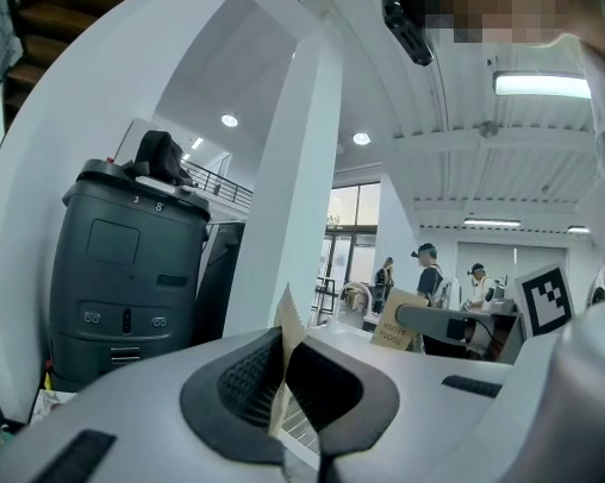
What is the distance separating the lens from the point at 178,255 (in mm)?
566

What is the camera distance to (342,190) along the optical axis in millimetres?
7172

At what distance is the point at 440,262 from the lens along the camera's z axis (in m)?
4.67

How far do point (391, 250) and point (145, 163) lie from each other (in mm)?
6163

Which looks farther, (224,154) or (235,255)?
(224,154)

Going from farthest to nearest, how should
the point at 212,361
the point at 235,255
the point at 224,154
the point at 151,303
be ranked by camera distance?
the point at 224,154 > the point at 235,255 > the point at 151,303 > the point at 212,361

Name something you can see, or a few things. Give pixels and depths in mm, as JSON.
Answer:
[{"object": "thin tan card", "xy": [286, 324], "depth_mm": 99}]

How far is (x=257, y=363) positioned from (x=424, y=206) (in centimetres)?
447.4

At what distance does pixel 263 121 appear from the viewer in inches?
193.30

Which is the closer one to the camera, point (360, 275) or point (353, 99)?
point (353, 99)

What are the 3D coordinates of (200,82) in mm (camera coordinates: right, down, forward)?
(-2529, -4202, 3298)

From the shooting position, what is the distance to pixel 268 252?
560mm

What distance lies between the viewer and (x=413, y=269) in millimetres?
5031

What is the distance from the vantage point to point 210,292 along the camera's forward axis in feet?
3.21

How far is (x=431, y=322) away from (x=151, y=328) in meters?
0.77

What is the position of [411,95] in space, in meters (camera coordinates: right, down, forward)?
(1.136, -1.446, 1.390)

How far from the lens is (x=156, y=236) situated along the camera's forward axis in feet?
1.62

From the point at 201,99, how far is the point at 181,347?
6.08 m
